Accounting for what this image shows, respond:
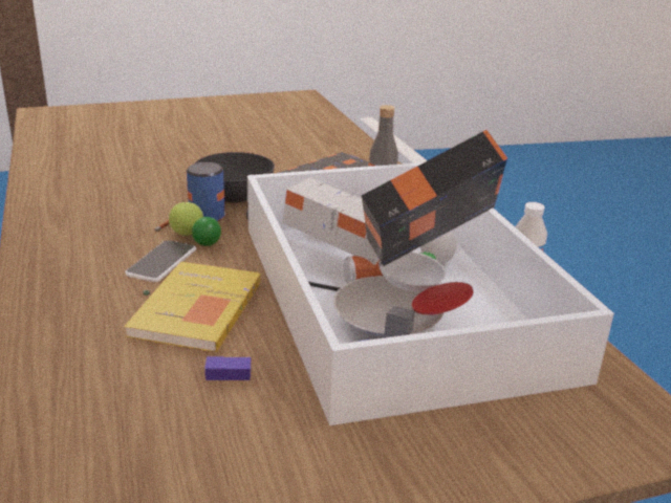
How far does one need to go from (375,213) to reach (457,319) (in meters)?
0.28

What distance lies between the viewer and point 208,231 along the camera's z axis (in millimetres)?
1392

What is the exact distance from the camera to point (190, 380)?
1054 mm

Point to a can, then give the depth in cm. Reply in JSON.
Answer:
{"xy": [207, 189], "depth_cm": 147.6}

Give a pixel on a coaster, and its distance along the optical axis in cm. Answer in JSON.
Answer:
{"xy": [442, 298], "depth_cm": 111.7}

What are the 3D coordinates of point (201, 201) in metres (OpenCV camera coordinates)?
(-0.269, -0.100, 1.487)

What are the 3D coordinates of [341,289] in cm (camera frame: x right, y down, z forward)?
(0.9, 6.3, 122.9)

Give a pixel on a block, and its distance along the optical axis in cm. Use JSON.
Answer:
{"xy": [399, 322], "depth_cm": 109.6}

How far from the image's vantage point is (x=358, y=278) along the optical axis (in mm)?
1277

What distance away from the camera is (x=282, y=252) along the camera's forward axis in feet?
3.86

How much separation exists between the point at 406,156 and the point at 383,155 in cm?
128.9

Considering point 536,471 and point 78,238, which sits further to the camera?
point 78,238

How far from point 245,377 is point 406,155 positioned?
6.055 feet

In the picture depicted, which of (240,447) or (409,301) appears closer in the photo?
(240,447)

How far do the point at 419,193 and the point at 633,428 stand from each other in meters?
0.42

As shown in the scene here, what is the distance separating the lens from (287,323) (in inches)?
46.92

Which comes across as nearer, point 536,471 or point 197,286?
point 536,471

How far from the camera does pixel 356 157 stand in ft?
6.08

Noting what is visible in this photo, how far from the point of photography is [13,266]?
132.7 cm

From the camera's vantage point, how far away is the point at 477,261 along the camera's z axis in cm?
139.0

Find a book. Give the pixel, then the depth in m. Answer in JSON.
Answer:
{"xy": [194, 306], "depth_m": 1.194}
